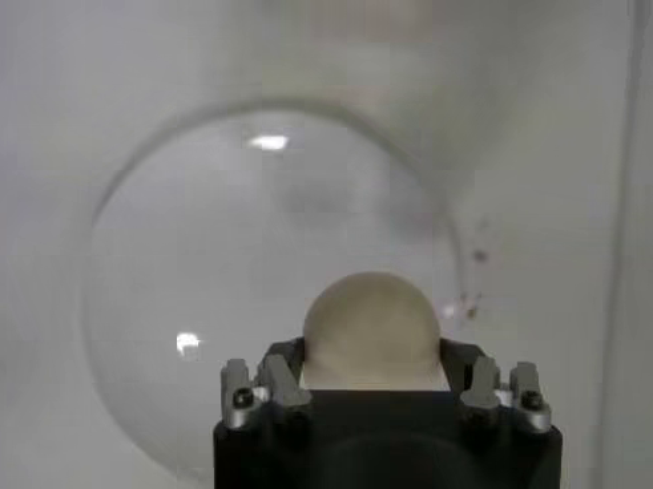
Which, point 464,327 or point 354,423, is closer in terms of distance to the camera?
point 354,423

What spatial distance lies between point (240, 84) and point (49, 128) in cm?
15.7

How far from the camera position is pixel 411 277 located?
0.397 metres

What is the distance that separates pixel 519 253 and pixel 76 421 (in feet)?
1.383

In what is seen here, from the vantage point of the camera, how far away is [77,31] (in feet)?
1.201

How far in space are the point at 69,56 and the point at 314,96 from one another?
20.1 centimetres

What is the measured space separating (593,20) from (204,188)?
1.370 ft

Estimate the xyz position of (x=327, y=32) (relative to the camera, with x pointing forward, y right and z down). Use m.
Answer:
(0.391, 0.002, -0.190)

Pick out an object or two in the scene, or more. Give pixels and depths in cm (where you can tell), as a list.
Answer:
- plate (214, 267): 37.8 cm
- baozi (370, 328)

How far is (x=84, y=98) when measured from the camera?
1.205 feet

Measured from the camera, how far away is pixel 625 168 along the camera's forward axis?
16.94 inches

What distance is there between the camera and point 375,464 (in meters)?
0.125

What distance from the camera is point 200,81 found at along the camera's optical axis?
0.378 meters

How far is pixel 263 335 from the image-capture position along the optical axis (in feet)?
1.259

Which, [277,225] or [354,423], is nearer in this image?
[354,423]

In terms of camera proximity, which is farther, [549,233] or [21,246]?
[549,233]

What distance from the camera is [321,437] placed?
5.47 inches

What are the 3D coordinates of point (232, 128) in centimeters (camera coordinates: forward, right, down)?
(36.1, -7.7, -9.5)
